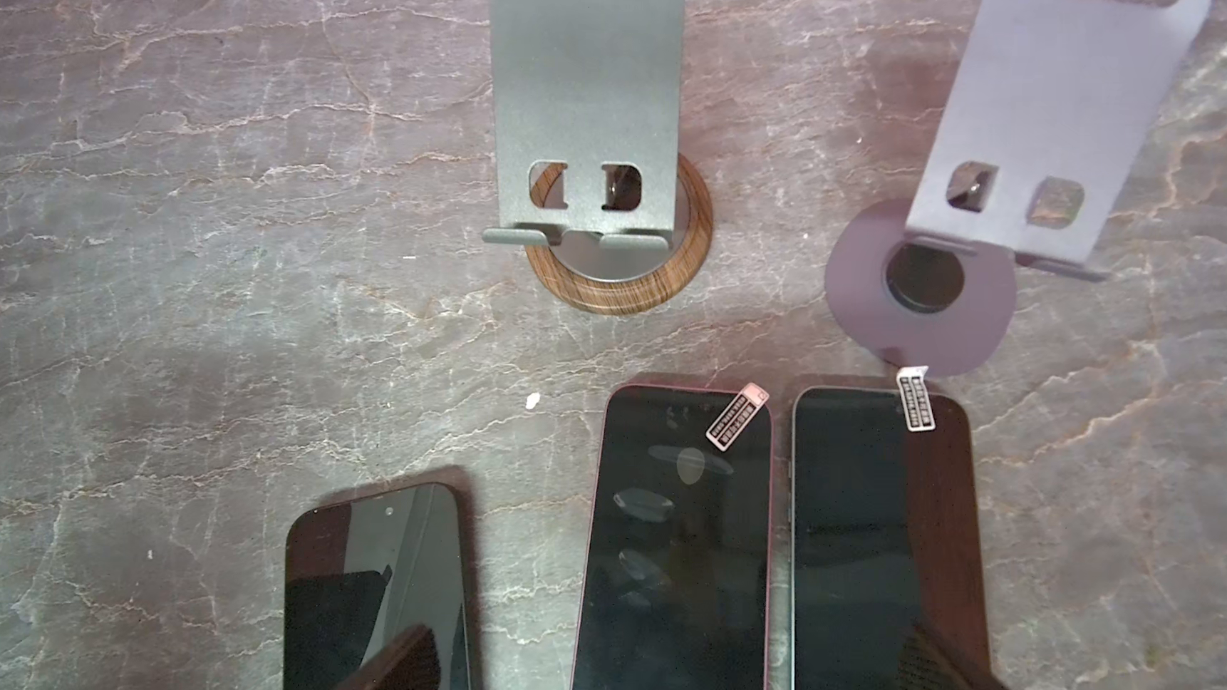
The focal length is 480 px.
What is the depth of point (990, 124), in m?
0.15
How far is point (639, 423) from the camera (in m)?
0.20
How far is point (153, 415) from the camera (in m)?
0.22
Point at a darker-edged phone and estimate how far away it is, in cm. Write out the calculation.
Position in the image: (880, 479)
Endpoints: (793, 603), (981, 603)
Apparent size = 981 − 793 = 188 px
Physical size ≈ 6.8 cm
Distance from the camera = focal length × physical size ÷ apparent size = 480 × 6.8 ÷ 188 = 17.4 cm
